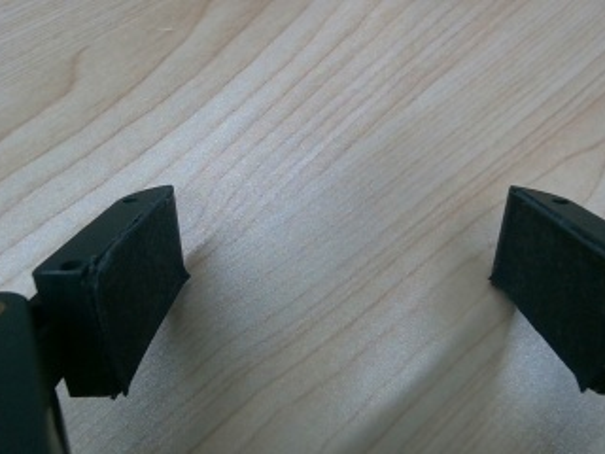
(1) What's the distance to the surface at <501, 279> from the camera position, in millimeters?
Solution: Looks like 99 mm.
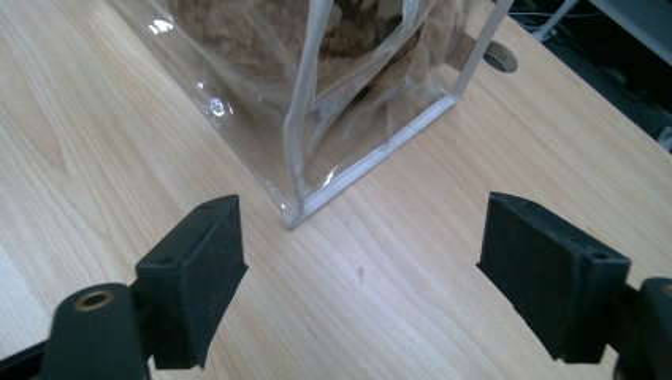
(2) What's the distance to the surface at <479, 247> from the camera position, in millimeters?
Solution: Looks like 249 mm.
